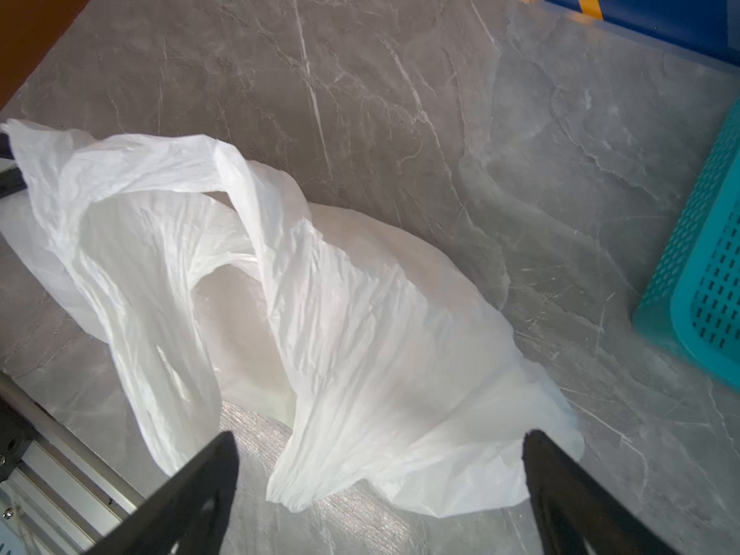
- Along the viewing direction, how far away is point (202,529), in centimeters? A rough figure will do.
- 8 cm.
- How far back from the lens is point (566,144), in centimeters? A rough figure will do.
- 35 cm.
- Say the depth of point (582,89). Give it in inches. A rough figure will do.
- 14 in.
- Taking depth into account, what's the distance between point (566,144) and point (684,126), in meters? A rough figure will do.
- 0.13 m.
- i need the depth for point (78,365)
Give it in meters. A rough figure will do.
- 0.38 m.
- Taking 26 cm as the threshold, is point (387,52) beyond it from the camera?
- Yes.
